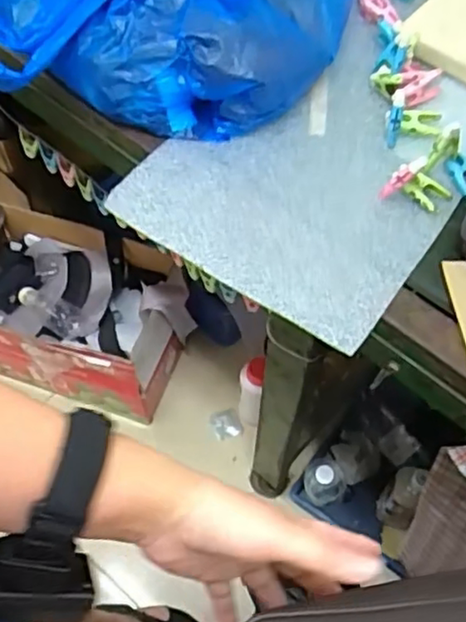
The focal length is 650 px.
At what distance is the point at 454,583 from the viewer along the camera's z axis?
1.131 feet

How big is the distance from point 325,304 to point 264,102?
0.202 meters

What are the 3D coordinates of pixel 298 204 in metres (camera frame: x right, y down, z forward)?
(0.059, -0.095, 0.582)

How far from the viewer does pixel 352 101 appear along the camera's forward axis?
660 millimetres

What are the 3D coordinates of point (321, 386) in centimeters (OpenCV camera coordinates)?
(12.6, 10.7, 92.2)

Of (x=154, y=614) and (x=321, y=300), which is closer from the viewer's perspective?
(x=321, y=300)

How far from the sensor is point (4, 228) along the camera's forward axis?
1262 mm

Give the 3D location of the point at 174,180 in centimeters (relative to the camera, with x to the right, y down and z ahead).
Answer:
(-5.2, -11.6, 58.0)

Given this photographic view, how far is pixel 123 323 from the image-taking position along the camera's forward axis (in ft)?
3.827

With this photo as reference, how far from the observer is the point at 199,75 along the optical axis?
22.36 inches

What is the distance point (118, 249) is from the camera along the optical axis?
3.908 ft

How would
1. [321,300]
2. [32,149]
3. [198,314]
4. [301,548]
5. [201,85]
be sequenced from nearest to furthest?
[301,548] → [321,300] → [201,85] → [32,149] → [198,314]

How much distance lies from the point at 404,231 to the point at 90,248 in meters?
0.775

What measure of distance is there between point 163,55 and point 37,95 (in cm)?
16.7

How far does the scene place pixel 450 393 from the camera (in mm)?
515

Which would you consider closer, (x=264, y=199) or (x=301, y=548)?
(x=301, y=548)

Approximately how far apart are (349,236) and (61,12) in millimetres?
328

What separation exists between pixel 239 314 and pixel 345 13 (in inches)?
26.56

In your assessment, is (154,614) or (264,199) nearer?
(264,199)

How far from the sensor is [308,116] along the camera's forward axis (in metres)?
0.639

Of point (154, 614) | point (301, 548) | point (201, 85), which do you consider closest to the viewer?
point (301, 548)

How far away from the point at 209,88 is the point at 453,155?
22.7 cm

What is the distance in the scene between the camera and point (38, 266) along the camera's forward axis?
1.260 metres
